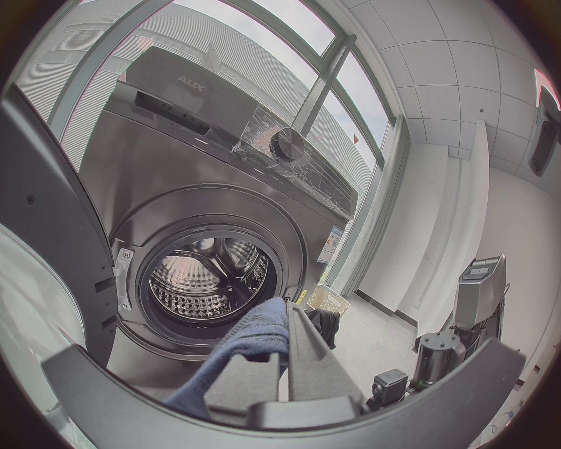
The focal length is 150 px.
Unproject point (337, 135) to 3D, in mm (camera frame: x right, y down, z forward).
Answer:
(537, -814, 1243)

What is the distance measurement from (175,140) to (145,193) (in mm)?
85

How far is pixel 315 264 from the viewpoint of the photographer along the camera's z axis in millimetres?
412

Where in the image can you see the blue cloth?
(257, 336)

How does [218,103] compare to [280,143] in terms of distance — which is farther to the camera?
[280,143]

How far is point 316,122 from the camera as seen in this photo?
107.1 centimetres

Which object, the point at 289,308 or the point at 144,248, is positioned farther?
the point at 144,248

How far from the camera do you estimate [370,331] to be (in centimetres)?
121.4

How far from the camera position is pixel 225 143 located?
20.2cm

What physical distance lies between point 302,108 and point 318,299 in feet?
4.712

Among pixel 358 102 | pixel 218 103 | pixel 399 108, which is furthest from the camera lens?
pixel 399 108

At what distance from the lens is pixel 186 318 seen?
0.322 metres

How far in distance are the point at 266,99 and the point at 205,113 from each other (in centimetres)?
104.5

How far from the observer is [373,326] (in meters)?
1.326

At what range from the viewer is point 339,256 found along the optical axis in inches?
72.36

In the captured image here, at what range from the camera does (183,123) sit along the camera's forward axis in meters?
0.164

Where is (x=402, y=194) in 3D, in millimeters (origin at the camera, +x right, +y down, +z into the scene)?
(1782, -410, 1820)

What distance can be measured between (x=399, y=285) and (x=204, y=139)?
7.918 feet
